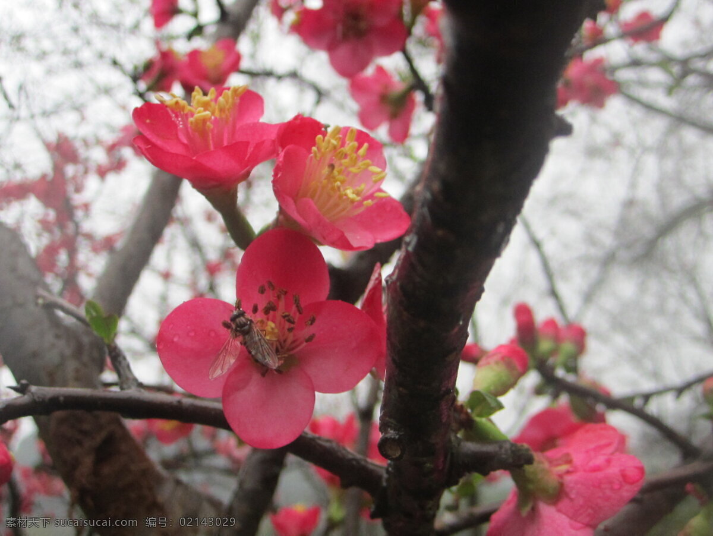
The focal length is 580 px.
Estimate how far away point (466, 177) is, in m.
0.054
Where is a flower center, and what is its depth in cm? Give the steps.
Location: (341, 176)
Edge pixels: (331, 128), (350, 215)
Apparent size = sqrt((350 - 331)^2 + (215 - 128)^2) = 89 px
Physical size ≈ 1.4 cm
Distance = focal length * physical size / apparent size = 580 * 1.4 / 89 = 9.1 cm
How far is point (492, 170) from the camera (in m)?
0.053
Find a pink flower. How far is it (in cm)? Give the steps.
Location: (284, 329)
Edge pixels: (199, 396), (342, 301)
Apparent size = sqrt((342 - 199)^2 + (396 - 301)^2) = 172 px
Physical size ≈ 2.5 cm
Distance = focal length * physical size / apparent size = 580 * 2.5 / 172 = 8.4 cm
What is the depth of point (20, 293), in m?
0.136
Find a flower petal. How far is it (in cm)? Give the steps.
Location: (193, 343)
Edge pixels: (189, 392), (199, 298)
Apparent size = sqrt((199 - 189)^2 + (392 - 298)^2) = 95 px
Physical size ≈ 1.3 cm
Distance = focal length * physical size / apparent size = 580 * 1.3 / 95 = 7.9 cm
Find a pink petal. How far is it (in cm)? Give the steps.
Location: (377, 315)
Edge pixels: (374, 265), (382, 378)
Apparent size = sqrt((382 - 374)^2 + (378 - 265)^2) = 113 px
Physical size ≈ 1.7 cm
Distance = focal length * physical size / apparent size = 580 * 1.7 / 113 = 8.7 cm
